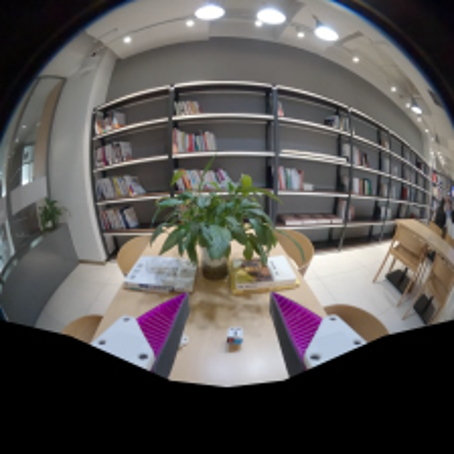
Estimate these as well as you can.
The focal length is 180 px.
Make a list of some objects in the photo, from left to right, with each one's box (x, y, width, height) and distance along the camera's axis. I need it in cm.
1. wooden table: [95, 270, 231, 117]; 32.2 cm
2. wooden chair: [118, 235, 32, 41]; 88.4 cm
3. small cube: [227, 326, 16, 19]; 34.1 cm
4. yellow book: [229, 255, 71, 39]; 56.5 cm
5. wooden chair: [276, 229, 38, 47]; 95.6 cm

